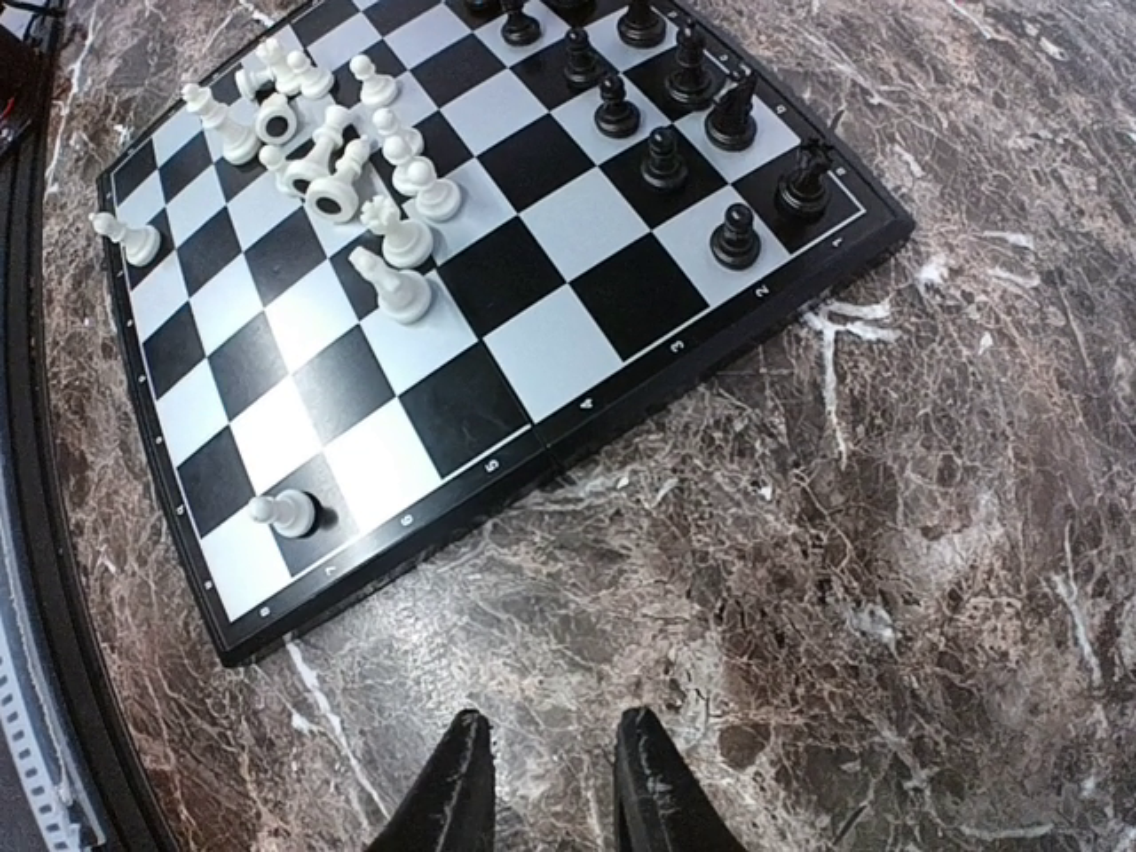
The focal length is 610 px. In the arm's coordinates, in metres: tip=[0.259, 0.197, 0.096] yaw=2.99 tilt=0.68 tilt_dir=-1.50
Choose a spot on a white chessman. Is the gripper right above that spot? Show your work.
White chessman: pixel (139, 244)
Where the gripper would land: (605, 655)
Offset right in the image ≈ -0.199 m
Offset up in the image ≈ 0.159 m
Image right, in the arm's axes = (cos(yaw), sin(yaw)) = (cos(2.99), sin(2.99)) = (-0.989, 0.151)
Image up, in the arm's axes = (-sin(yaw), cos(yaw)) = (-0.151, -0.989)
Move = offset right × image right + offset up × image up = -0.199 × (-0.989, 0.151) + 0.159 × (-0.151, -0.989) = (0.173, -0.187) m
New position = tip + move = (0.259, 0.197) + (0.173, -0.187) = (0.432, 0.010) m
Distance to move = √(0.173² + (-0.187)²) = 0.255 m
Lined up (within 0.02 m)? 0.255 ≥ 0.02, so no
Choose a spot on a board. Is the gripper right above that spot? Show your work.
Board: pixel (586, 302)
Where the gripper would land: (605, 655)
Offset right in the image ≈ -0.002 m
Offset up in the image ≈ 0.107 m
Image right, in the arm's axes = (cos(yaw), sin(yaw)) = (cos(2.99), sin(2.99)) = (-0.989, 0.151)
Image up, in the arm's axes = (-sin(yaw), cos(yaw)) = (-0.151, -0.989)
Move = offset right × image right + offset up × image up = -0.002 × (-0.989, 0.151) + 0.107 × (-0.151, -0.989) = (-0.014, -0.106) m
New position = tip + move = (0.259, 0.197) + (-0.014, -0.106) = (0.245, 0.091) m
Distance to move = √((-0.014)² + (-0.106)²) = 0.107 m
Lined up (within 0.02 m)? 0.107 ≥ 0.02, so no
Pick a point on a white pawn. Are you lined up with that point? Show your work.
White pawn: pixel (290, 513)
Where the gripper would land: (605, 655)
Offset right in the image ≈ -0.095 m
Offset up in the image ≈ 0.042 m
Image right, in the arm's axes = (cos(yaw), sin(yaw)) = (cos(2.99), sin(2.99)) = (-0.989, 0.151)
Image up, in the arm's axes = (-sin(yaw), cos(yaw)) = (-0.151, -0.989)
Move = offset right × image right + offset up × image up = -0.095 × (-0.989, 0.151) + 0.042 × (-0.151, -0.989) = (0.088, -0.056) m
New position = tip + move = (0.259, 0.197) + (0.088, -0.056) = (0.347, 0.141) m
Distance to move = √(0.088² + (-0.056)²) = 0.104 m
Lined up (within 0.02 m)? 0.104 ≥ 0.02, so no
